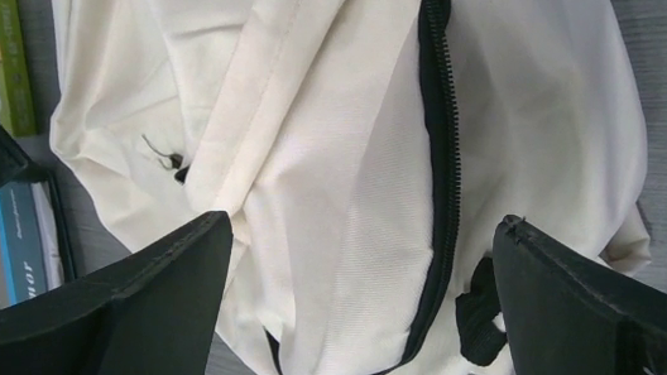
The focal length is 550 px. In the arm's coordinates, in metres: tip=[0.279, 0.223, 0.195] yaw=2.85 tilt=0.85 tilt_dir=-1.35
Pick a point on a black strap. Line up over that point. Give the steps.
Black strap: at (476, 304)
Where the gripper would land: (421, 195)
Gap right in the picture ≈ -0.002 m
Gap up in the picture ≈ -0.067 m
Picture right, in the arm's axes = (cos(yaw), sin(yaw)) = (cos(2.85), sin(2.85)) = (-0.958, 0.287)
Picture up, in the arm's axes = (-sin(yaw), cos(yaw)) = (-0.287, -0.958)
Move = gap right * picture right + gap up * picture up = -0.002 * (-0.958, 0.287) + (-0.067) * (-0.287, -0.958) = (0.021, 0.064) m
New position = tip + move = (0.279, 0.223) + (0.021, 0.064) = (0.300, 0.287) m
Distance to move = sqrt(0.021^2 + 0.064^2) = 0.067 m
Already lined up (within 0.02 m)? 0.067 >= 0.02, so no
